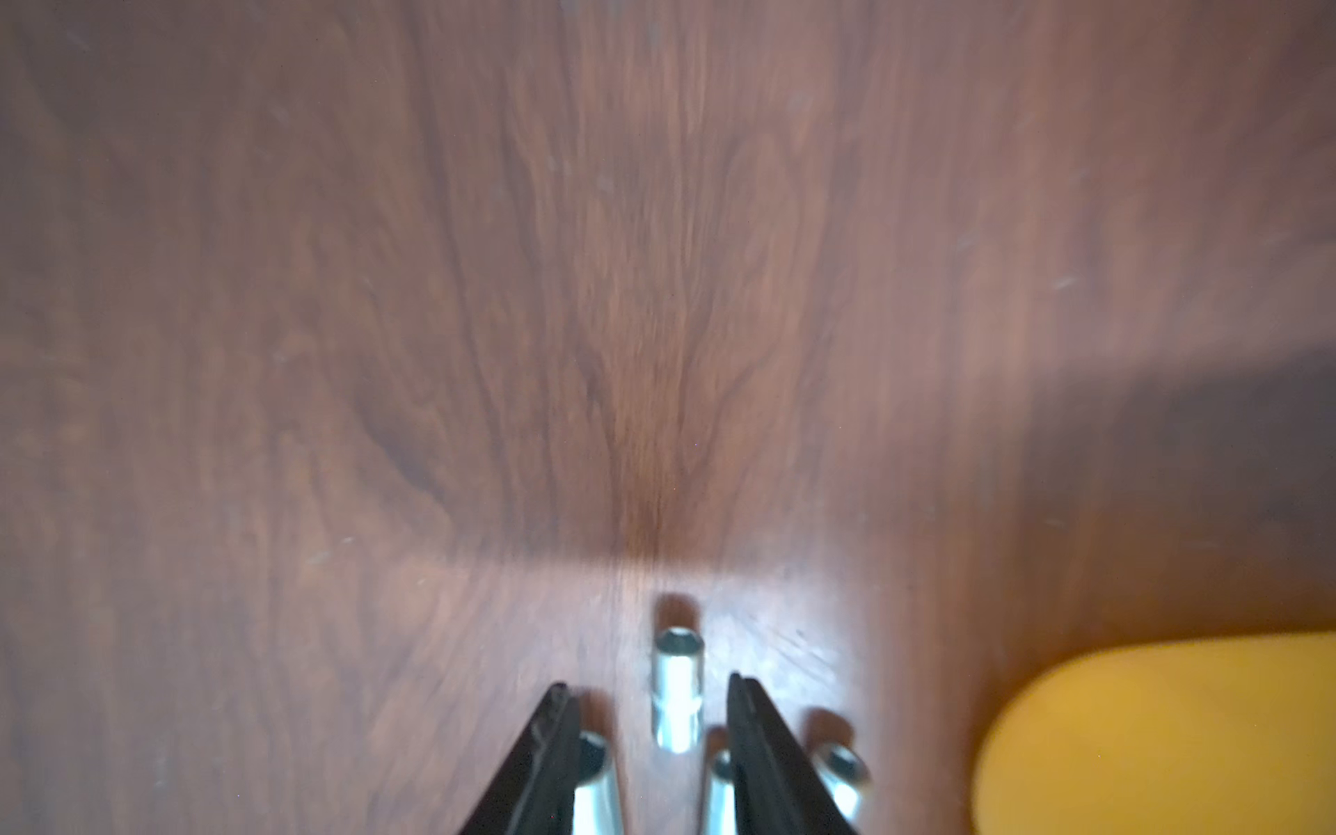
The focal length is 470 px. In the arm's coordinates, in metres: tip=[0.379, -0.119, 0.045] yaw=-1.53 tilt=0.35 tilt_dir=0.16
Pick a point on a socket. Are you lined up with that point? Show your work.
Socket: at (677, 691)
Spot straight below the gripper: (666, 602)
Gap right in the image ≈ 0.002 m
Gap up in the image ≈ -0.021 m
Image right, in the arm's axes = (cos(yaw), sin(yaw)) = (cos(-1.53), sin(-1.53)) = (0.041, -0.999)
Image up, in the arm's axes = (-sin(yaw), cos(yaw)) = (0.999, 0.041)
Move = gap right · image right + gap up · image up = 0.002 · (0.041, -0.999) + (-0.021) · (0.999, 0.041) = (-0.021, -0.003) m
Target = tip + move = (0.379, -0.119) + (-0.021, -0.003) = (0.358, -0.122) m
Distance to move = √((-0.021)² + (-0.003)²) = 0.021 m
Lined up (within 0.02 m)? 0.021 ≥ 0.02, so no
